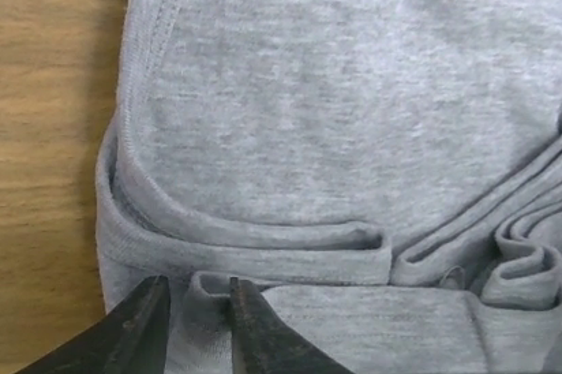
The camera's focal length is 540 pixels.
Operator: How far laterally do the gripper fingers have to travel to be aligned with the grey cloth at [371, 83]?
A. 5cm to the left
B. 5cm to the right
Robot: B
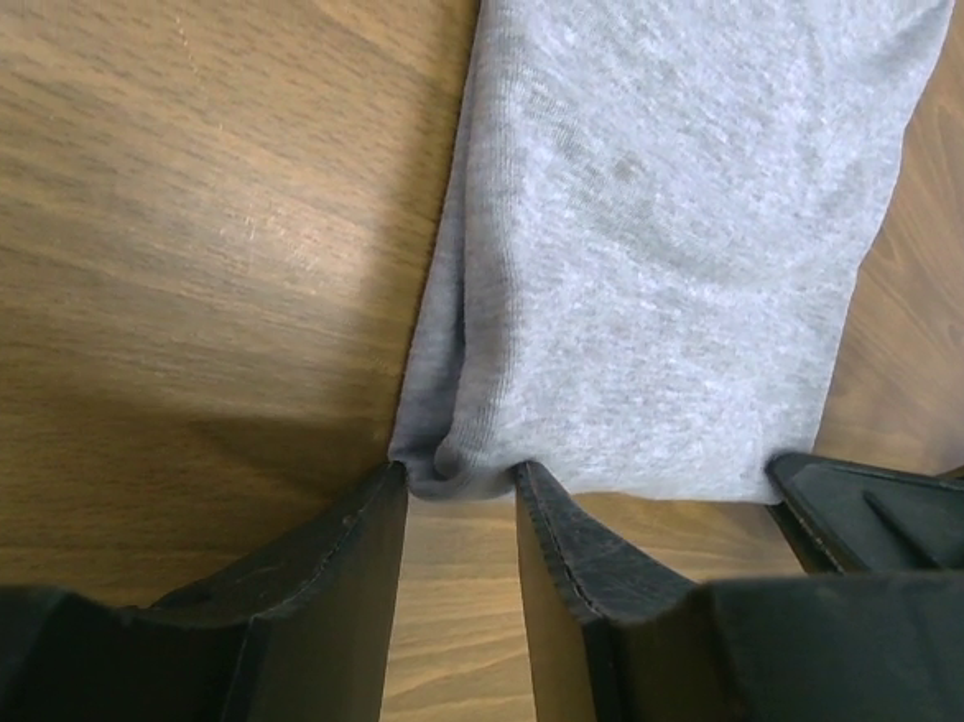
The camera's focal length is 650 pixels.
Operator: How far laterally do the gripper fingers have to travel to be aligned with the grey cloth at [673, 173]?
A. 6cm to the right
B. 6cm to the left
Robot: A
